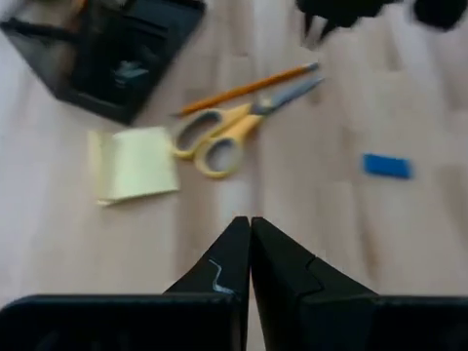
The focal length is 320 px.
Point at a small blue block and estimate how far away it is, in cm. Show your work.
Location: (378, 165)
Edges: (363, 163), (411, 170)
Apparent size = sqrt((411 - 363)**2 + (170 - 163)**2) = 49 px
True size ~ 5.0 cm
Depth = focal length * true size / apparent size = 320 * 5.0 / 49 = 32.7 cm
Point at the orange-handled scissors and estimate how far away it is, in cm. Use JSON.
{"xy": [210, 136], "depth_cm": 33.3}
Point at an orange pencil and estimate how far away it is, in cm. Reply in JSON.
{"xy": [288, 74], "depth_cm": 37.4}
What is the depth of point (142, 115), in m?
0.352
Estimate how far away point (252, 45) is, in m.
0.395
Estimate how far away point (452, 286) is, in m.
0.283
